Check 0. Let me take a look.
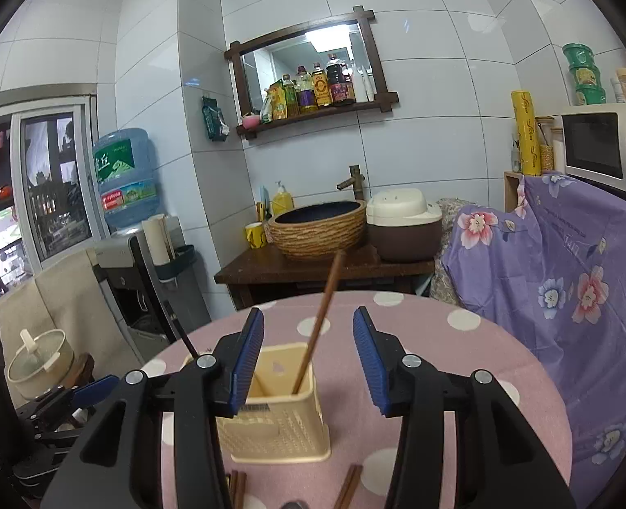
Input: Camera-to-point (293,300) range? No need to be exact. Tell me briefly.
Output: About 25 inches from the camera.
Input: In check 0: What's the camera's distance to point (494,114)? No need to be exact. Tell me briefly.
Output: Approximately 32 inches.
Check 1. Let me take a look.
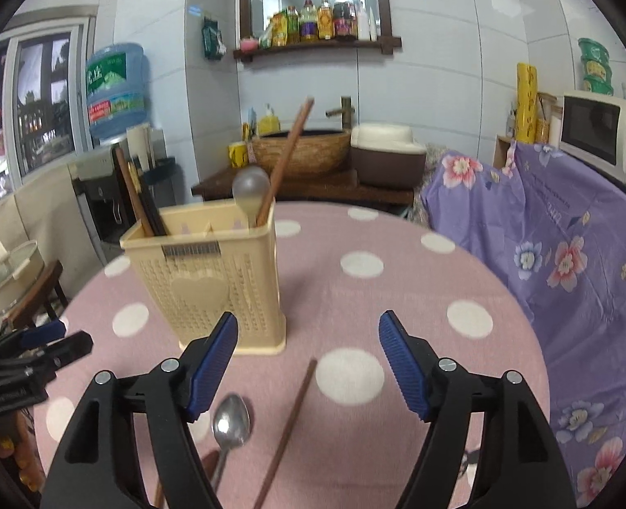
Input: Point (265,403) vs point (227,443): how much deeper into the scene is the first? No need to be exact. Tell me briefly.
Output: Something like 2 inches.
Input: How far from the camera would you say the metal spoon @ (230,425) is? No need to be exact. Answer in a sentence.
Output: It's roughly 7 inches from the lens.
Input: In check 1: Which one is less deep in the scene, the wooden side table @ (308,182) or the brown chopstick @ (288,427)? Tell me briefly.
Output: The brown chopstick, I think.
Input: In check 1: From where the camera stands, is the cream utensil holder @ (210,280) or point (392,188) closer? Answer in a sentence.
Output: It's the cream utensil holder @ (210,280).
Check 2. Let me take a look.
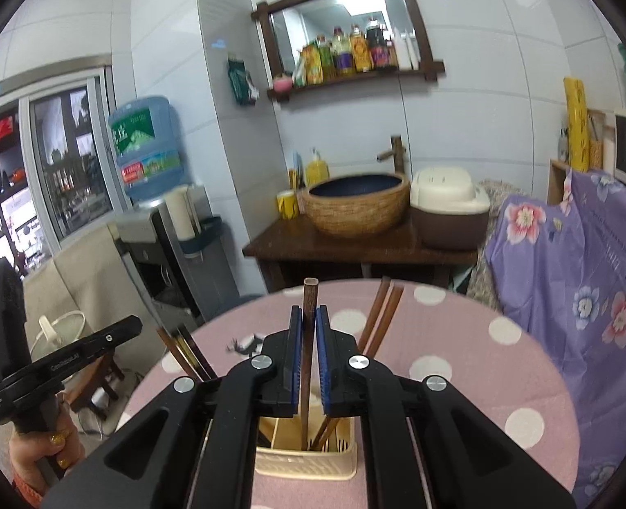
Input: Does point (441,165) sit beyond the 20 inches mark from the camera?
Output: Yes
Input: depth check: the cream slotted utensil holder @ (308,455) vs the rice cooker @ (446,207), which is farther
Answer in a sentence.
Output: The rice cooker is the more distant one.
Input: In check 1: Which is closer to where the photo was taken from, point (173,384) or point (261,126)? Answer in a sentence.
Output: Point (173,384) is in front.
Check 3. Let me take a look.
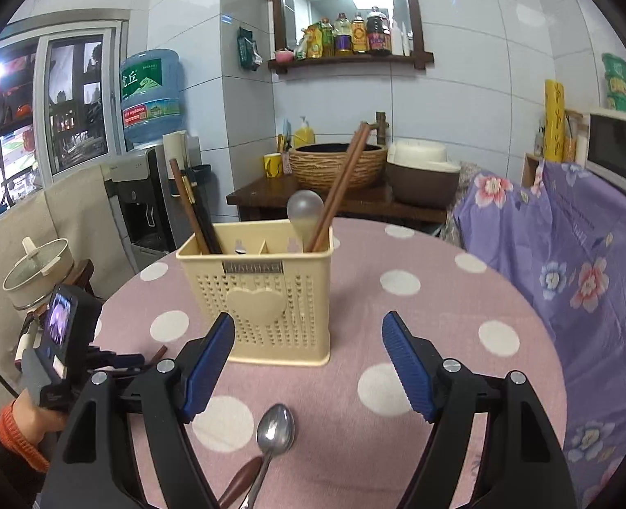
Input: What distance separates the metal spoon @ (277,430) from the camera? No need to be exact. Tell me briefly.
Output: Looks like 7 inches.
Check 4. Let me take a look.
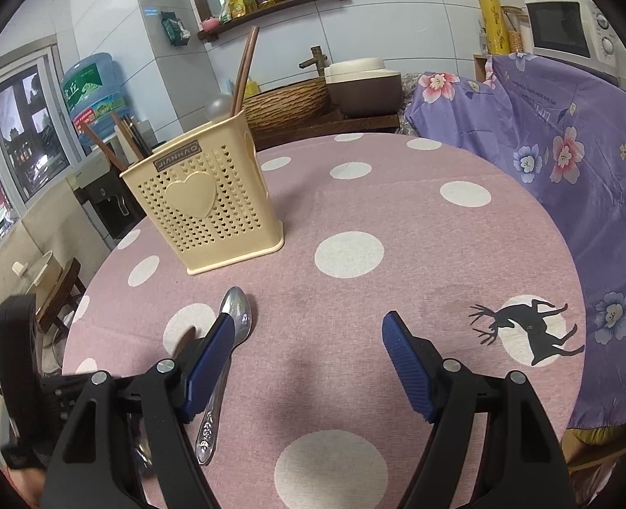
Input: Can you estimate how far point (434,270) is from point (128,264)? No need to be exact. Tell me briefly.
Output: About 19 inches, straight-line.
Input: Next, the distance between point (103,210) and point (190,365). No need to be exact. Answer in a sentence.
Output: It's about 47 inches.
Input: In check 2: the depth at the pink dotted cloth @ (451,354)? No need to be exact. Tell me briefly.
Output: Maybe 14 inches.
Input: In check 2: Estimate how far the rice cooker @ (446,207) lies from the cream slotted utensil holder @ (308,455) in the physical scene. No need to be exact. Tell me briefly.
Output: Looks like 23 inches.
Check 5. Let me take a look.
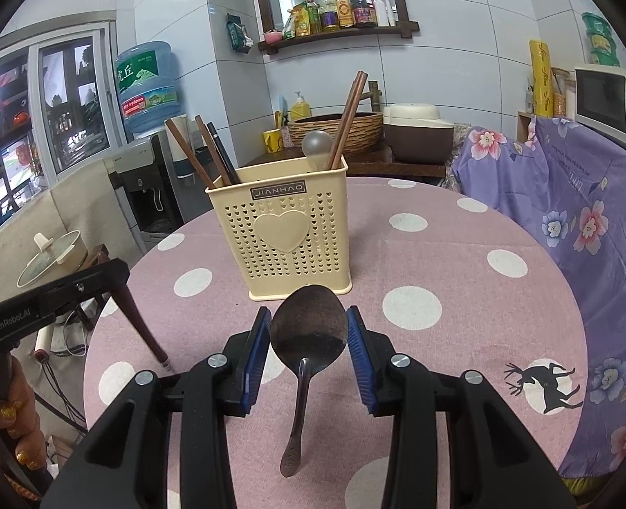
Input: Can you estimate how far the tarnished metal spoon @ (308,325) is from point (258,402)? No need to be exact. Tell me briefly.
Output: Roughly 6 inches in a straight line.
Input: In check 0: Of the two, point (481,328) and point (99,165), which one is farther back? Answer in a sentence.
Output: The more distant is point (99,165).
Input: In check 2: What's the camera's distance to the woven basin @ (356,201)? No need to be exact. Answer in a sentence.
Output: It's 28 inches away.
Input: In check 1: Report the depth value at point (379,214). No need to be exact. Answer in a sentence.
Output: The camera is 22 inches from point (379,214).
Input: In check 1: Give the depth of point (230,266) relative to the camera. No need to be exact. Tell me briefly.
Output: 8 inches.
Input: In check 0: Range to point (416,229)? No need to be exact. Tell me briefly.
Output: Approximately 25 inches.
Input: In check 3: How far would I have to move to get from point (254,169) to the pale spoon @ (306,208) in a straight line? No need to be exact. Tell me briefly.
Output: roughly 37 inches
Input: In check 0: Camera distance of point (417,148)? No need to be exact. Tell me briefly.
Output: 39 inches or so.
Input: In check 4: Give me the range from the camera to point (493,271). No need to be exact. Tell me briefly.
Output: About 7 inches from the camera.
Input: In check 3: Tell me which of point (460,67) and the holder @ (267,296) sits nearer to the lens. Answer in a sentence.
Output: The holder @ (267,296) is nearer.
